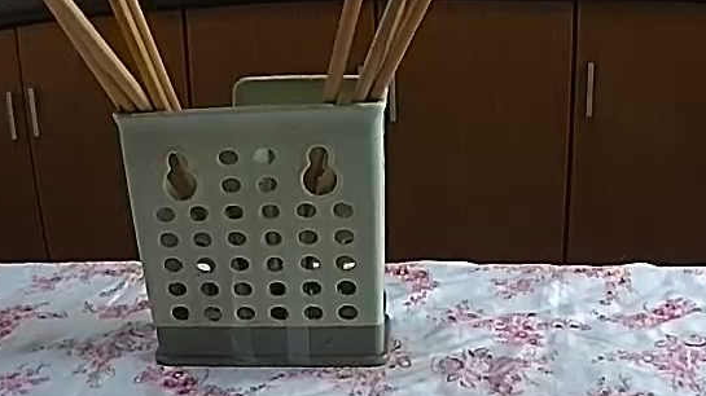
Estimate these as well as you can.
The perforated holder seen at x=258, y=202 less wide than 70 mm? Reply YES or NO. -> NO
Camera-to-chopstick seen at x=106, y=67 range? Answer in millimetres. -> 346
